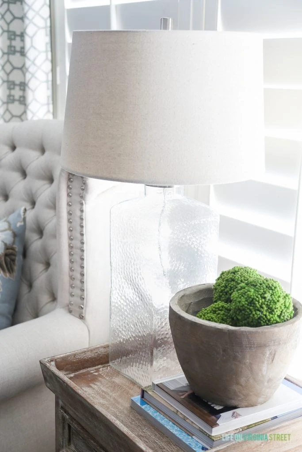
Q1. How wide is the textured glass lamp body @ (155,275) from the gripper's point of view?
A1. I'd estimate 21.0 centimeters.

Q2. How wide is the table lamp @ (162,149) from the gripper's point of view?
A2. I'd estimate 34.5 centimeters.

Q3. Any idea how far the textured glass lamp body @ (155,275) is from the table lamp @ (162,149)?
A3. 32.3 centimeters

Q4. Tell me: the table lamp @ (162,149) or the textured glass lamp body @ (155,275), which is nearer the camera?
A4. Going with the table lamp.

